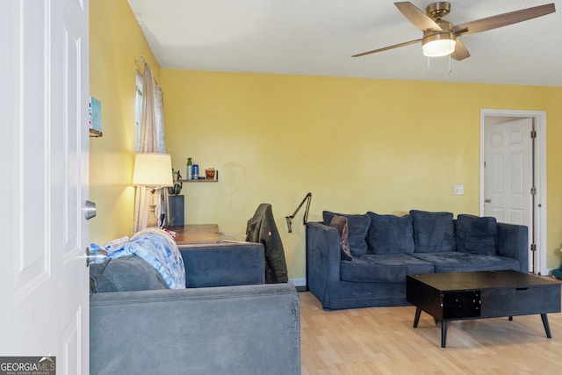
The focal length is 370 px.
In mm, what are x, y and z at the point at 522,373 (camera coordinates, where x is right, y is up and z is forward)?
(1513, -1164, 2285)

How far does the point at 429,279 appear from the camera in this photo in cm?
294

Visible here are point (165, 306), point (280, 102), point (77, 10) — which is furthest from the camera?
point (280, 102)

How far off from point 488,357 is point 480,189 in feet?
9.32

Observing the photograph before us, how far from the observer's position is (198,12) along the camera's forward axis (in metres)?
2.82

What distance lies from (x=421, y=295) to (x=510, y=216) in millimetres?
3202

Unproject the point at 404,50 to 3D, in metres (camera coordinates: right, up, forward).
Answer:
(1.22, 1.36, 3.62)

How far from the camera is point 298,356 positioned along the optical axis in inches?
54.6

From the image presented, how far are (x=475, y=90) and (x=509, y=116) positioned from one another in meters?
0.61

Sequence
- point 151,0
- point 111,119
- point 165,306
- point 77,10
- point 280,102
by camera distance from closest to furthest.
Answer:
1. point 77,10
2. point 165,306
3. point 111,119
4. point 151,0
5. point 280,102

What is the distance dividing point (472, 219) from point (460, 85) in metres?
1.79

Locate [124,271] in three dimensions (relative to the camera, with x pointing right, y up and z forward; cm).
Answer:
(-63, -34, 146)

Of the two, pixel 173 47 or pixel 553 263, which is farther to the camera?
pixel 553 263

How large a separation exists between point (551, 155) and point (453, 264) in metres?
2.59

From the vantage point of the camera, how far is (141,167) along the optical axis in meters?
2.64

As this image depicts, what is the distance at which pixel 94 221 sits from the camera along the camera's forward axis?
1897 mm

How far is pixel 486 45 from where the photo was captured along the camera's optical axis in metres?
3.44

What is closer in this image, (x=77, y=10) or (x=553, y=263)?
(x=77, y=10)

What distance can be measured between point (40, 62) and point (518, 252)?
433 cm

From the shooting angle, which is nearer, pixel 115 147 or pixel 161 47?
pixel 115 147

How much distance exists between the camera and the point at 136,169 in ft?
8.68

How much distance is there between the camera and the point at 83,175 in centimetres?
105

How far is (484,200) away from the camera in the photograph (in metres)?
5.18
